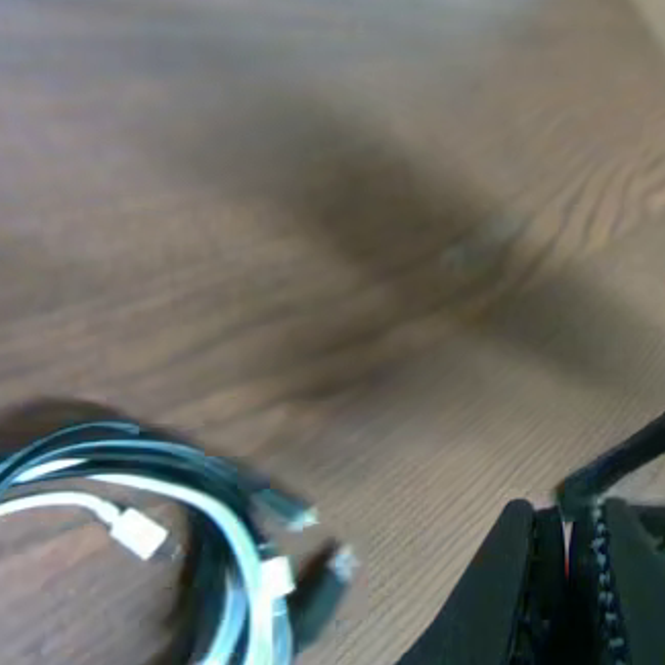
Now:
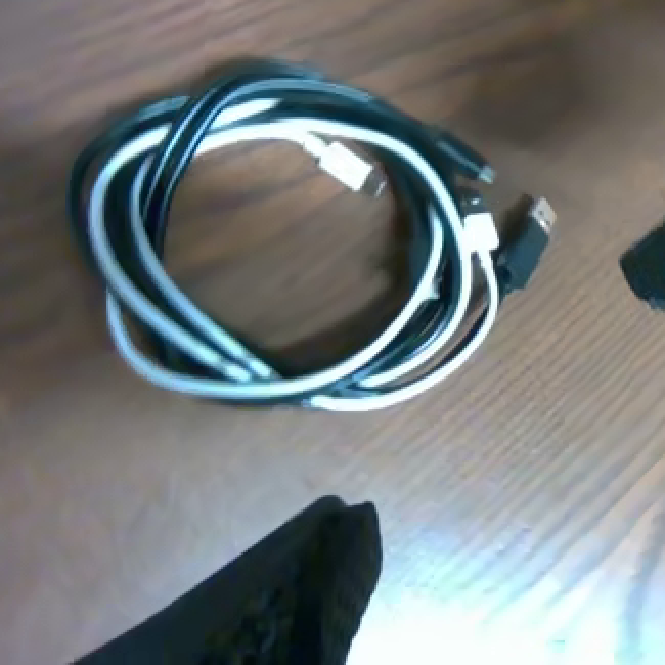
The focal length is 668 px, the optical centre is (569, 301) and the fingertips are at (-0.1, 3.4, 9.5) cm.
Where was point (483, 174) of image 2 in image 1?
[297, 523]
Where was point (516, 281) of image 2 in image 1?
[308, 637]
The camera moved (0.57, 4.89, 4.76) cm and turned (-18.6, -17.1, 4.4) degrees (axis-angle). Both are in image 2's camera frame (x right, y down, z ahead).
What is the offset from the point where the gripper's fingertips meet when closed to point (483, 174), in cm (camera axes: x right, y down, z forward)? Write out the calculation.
Match in image 1: (297, 523)
Lens distortion: small
Corrected for the turn = (297, 523) rotated by (18.6, 17.1, -4.4) degrees = (527, 301)
Shift in y = 301 - 174 = 127 px
Pixels from centre = 301 - 301 = 0 px
Depth = (focal length * move down - pixels from centre * move ahead) / shift = (668 * 4.89 - 0 * 4.76) / 127 = (3266.52 - 0) / 127 = 3266.52 / 127 = 25.7 cm
Right of the camera = (x - centre x) * depth / focal length = (483 - 569) * 25.7 / 668 = -3.3 cm
Down from the camera = (y - centre y) * depth / focal length = (174 - 301) * 25.7 / 668 = -4.9 cm
Offset = (right, down, depth) - fingertips = (-3.3, -4.9, 25.7) - (-0.1, 3.4, 9.5) = (-3.2, -8.3, 16.2) cm
Would the fingertips close on that exact spot? no
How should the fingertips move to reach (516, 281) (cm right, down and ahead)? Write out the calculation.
Match in image 1: (308, 637)
Lens distortion: small
Corrected for the turn = (308, 637) rotated by (18.6, 17.1, -4.4) degrees = (549, 392)
Shift in y = 392 - 281 = 111 px
Pixels from centre = 392 - 301 = 91 px
Depth = (focal length * move down - pixels from centre * move ahead) / shift = (668 * 4.89 - 91 * 4.76) / 111 = (3266.52 - 433.16) / 111 = 2833.36 / 111 = 25.5 cm
Right of the camera = (x - centre x) * depth / focal length = (516 - 569) * 25.5 / 668 = -2.0 cm
Down from the camera = (y - centre y) * depth / focal length = (281 - 301) * 25.5 / 668 = -0.8 cm
Offset = (right, down, depth) - fingertips = (-2.0, -0.8, 25.5) - (-0.1, 3.4, 9.5) = (-1.9, -4.2, 16.0) cm
Would the fingertips close on that exact spot? no
